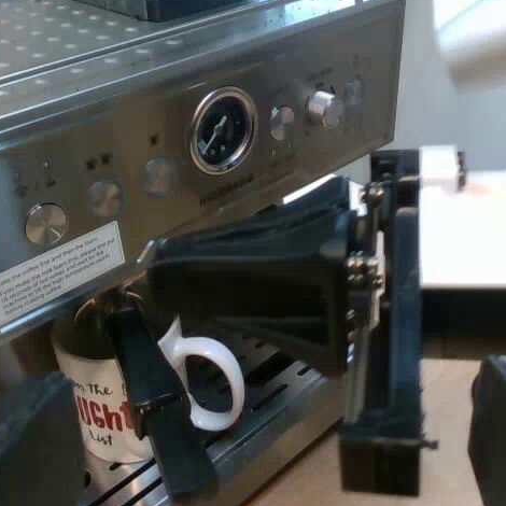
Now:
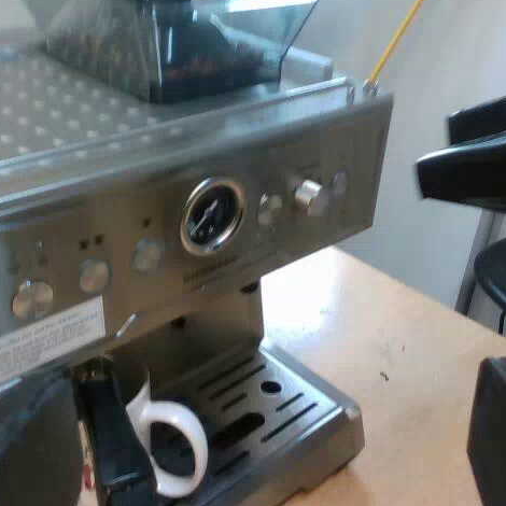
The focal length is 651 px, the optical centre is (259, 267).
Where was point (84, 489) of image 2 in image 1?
[125, 426]
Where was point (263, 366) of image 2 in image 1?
hidden
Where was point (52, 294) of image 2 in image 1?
[65, 218]
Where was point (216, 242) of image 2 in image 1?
[230, 161]
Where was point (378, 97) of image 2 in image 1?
out of view
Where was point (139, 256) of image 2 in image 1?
[150, 178]
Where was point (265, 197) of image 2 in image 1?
[276, 110]
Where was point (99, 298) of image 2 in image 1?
[114, 223]
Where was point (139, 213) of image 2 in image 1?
[145, 130]
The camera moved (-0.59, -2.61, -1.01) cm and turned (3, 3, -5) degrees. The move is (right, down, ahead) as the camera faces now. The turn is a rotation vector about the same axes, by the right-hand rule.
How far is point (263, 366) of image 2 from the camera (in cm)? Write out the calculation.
Match in image 1: hidden, so can't triangulate
Estimated depth ≈ 58.2 cm
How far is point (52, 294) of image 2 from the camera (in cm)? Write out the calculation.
Match in image 1: (65, 218)
Lens distortion: small
With the camera's turn undone = (65, 218) rotated by (-3, -3, 5) degrees = (32, 233)
Parallax in y = 233 - 294 = -61 px
Pixels from centre = 233 - 267 = -34 px
Depth = (focal length × move down - pixels from centre × move ahead) / parallax = (651 × (-2.61) - (-34) × (-1.01)) / (-61) = (-1699.11 - 34.34) / (-61) = -1733.45 / (-61) = 28.4 cm
